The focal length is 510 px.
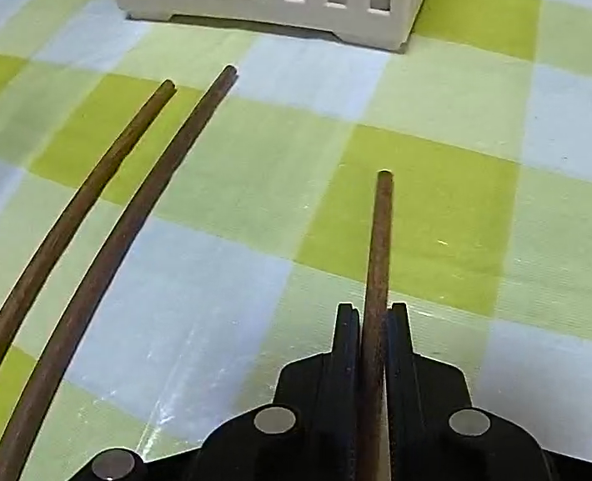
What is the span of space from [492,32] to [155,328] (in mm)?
176

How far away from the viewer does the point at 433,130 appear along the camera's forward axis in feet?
0.553

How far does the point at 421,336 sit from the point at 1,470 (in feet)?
0.416

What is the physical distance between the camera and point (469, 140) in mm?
165

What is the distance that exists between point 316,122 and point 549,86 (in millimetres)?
92

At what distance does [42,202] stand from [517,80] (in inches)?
7.25

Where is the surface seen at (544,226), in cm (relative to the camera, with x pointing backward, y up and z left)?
(-14.4, 0.3, -7.5)

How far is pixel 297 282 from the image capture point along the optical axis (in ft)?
0.473

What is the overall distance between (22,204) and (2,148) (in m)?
0.039

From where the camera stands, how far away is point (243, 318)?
0.140 metres

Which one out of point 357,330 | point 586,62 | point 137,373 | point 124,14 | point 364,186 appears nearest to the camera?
point 357,330

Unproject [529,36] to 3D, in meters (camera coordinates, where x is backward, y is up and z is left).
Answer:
(-0.193, 0.088, -0.099)

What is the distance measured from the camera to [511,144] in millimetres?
162

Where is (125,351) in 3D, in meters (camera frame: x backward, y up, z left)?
(-0.138, -0.031, 0.049)

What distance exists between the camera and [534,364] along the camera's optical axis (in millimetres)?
122

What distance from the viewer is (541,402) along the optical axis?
0.117 metres

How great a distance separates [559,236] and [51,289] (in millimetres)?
159

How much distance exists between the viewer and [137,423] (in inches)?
4.99

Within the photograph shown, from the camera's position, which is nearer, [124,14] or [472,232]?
[472,232]

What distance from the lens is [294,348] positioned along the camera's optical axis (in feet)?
0.439

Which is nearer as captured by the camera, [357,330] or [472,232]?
[357,330]

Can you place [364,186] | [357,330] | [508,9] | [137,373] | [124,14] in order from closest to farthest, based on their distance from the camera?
[357,330] → [137,373] → [364,186] → [508,9] → [124,14]

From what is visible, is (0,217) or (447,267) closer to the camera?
(447,267)
